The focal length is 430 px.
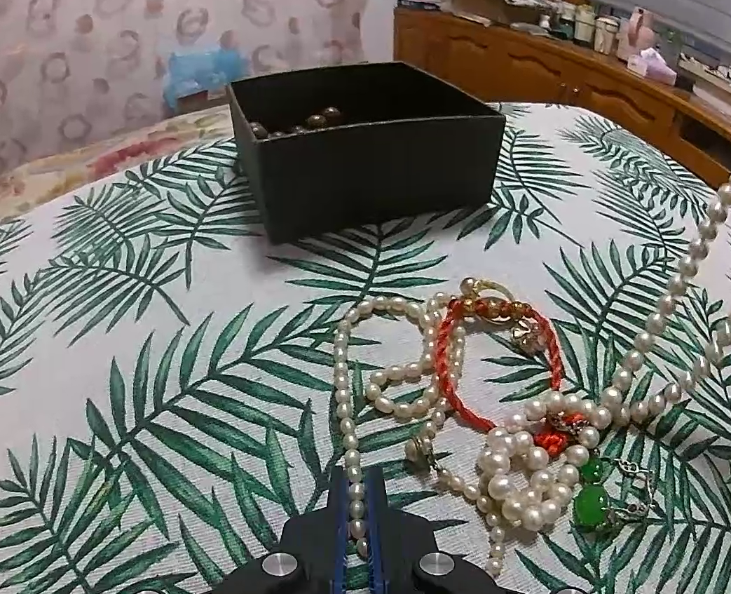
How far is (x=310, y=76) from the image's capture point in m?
0.271

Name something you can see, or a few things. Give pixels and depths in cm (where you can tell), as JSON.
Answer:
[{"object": "red cord bracelet", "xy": [456, 373]}, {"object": "larger pearl necklace", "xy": [692, 261]}, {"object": "black open box", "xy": [365, 142], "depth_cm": 18.8}, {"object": "wooden sideboard", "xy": [603, 78], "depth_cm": 112.4}]

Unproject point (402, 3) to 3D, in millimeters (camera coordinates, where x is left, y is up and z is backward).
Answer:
(-196, 1562, -1878)

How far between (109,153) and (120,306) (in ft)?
3.678

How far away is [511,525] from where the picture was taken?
0.370 feet

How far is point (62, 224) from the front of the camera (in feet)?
0.783

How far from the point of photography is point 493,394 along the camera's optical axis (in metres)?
0.149

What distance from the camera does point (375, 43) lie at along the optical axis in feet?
6.561

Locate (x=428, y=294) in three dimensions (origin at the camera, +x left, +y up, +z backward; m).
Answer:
(-0.027, 0.002, -0.186)

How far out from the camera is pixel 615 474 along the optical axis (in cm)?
12.4

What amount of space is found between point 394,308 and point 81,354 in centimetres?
13.9

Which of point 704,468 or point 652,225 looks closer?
point 704,468

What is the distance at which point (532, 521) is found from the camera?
0.357 ft

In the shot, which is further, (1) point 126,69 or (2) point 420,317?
(1) point 126,69

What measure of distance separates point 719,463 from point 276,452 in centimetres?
17.8

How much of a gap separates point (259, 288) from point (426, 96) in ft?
0.590

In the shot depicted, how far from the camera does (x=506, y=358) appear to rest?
16.1cm

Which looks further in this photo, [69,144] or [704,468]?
[69,144]
